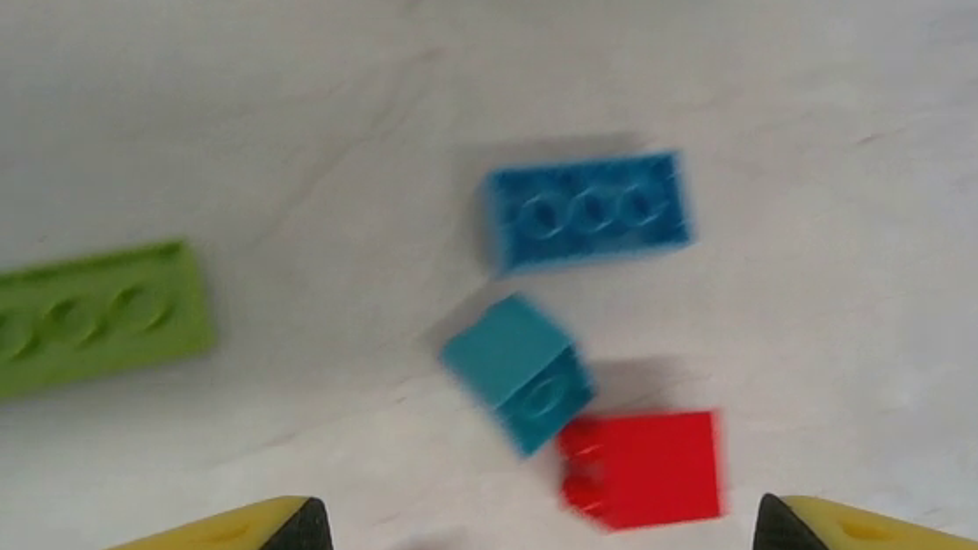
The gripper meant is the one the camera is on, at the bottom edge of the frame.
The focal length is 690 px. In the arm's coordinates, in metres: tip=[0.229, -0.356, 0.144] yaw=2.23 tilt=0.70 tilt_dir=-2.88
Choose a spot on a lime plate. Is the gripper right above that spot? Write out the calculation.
Lime plate: at (93, 315)
Going straight down, the gripper lands at: (413, 460)
Gap right in the image ≈ -0.089 m
Gap up in the image ≈ 0.041 m
Image right, in the arm's axes = (cos(yaw), sin(yaw)) = (cos(2.23), sin(2.23)) = (-0.612, 0.790)
Image up, in the arm's axes = (-sin(yaw), cos(yaw)) = (-0.790, -0.612)
Move = gap right × image right + gap up × image up = -0.089 × (-0.612, 0.790) + 0.041 × (-0.790, -0.612) = (0.022, -0.095) m
Target = tip + move = (0.229, -0.356) + (0.022, -0.095) = (0.251, -0.451) m
Distance to move = √(0.022² + (-0.095)²) = 0.098 m
Lined up (within 0.02 m)? 0.098 ≥ 0.02, so no
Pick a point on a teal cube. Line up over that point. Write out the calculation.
Teal cube: at (522, 366)
Going straight down, the gripper lands at: (413, 460)
Gap right in the image ≈ 0.026 m
Gap up in the image ≈ 0.027 m
Image right, in the arm's axes = (cos(yaw), sin(yaw)) = (cos(2.23), sin(2.23)) = (-0.612, 0.790)
Image up, in the arm's axes = (-sin(yaw), cos(yaw)) = (-0.790, -0.612)
Move = gap right × image right + gap up × image up = 0.026 × (-0.612, 0.790) + 0.027 × (-0.790, -0.612) = (-0.037, 0.004) m
Target = tip + move = (0.229, -0.356) + (-0.037, 0.004) = (0.192, -0.352) m
Distance to move = √((-0.037)² + 0.004²) = 0.037 m
Lined up before the move (within 0.02 m)? 0.037 ≥ 0.02, so no
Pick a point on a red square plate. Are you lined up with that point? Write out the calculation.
Red square plate: at (643, 468)
Going straight down, the gripper lands at: (413, 460)
Gap right in the image ≈ 0.062 m
Gap up in the image ≈ -0.002 m
Image right, in the arm's axes = (cos(yaw), sin(yaw)) = (cos(2.23), sin(2.23)) = (-0.612, 0.790)
Image up, in the arm's axes = (-sin(yaw), cos(yaw)) = (-0.790, -0.612)
Move = gap right × image right + gap up × image up = 0.062 × (-0.612, 0.790) + (-0.002) × (-0.790, -0.612) = (-0.036, 0.050) m
Target = tip + move = (0.229, -0.356) + (-0.036, 0.050) = (0.193, -0.306) m
Distance to move = √((-0.036)² + 0.050²) = 0.062 m
Lined up (within 0.02 m)? 0.062 ≥ 0.02, so no
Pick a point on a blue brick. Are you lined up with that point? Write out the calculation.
Blue brick: at (587, 208)
Going straight down, the gripper lands at: (413, 460)
Gap right in the image ≈ 0.049 m
Gap up in the image ≈ 0.077 m
Image right, in the arm's axes = (cos(yaw), sin(yaw)) = (cos(2.23), sin(2.23)) = (-0.612, 0.790)
Image up, in the arm's axes = (-sin(yaw), cos(yaw)) = (-0.790, -0.612)
Move = gap right × image right + gap up × image up = 0.049 × (-0.612, 0.790) + 0.077 × (-0.790, -0.612) = (-0.091, -0.008) m
Target = tip + move = (0.229, -0.356) + (-0.091, -0.008) = (0.138, -0.364) m
Distance to move = √((-0.091)² + (-0.008)²) = 0.091 m
Lined up (within 0.02 m)? 0.091 ≥ 0.02, so no
